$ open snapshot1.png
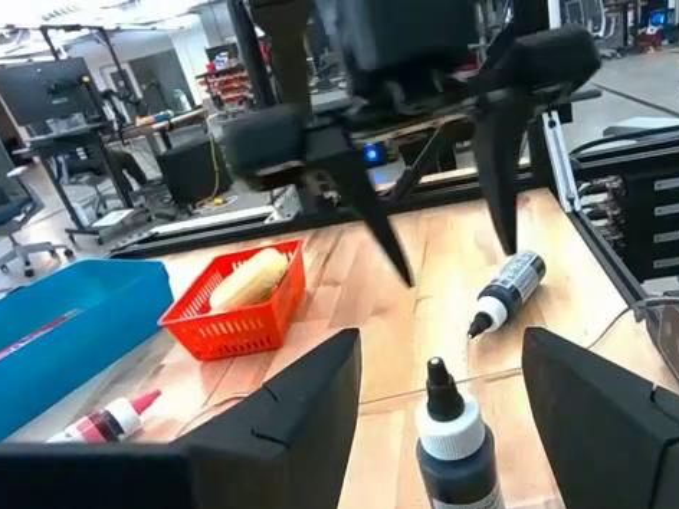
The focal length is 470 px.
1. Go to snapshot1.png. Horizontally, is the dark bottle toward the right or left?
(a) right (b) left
(a)
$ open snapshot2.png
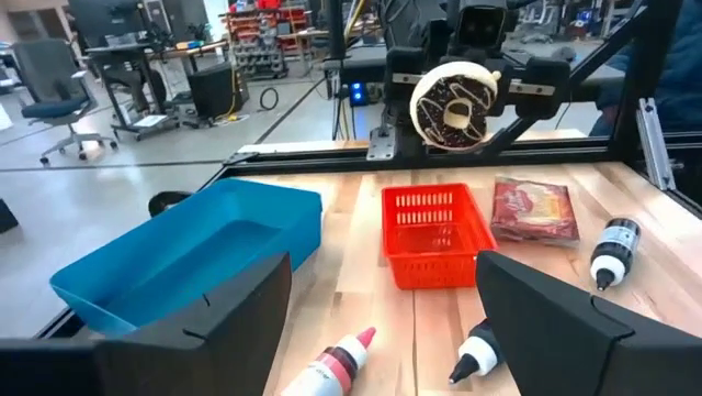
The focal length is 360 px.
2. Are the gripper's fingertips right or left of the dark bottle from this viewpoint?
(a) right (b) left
(b)
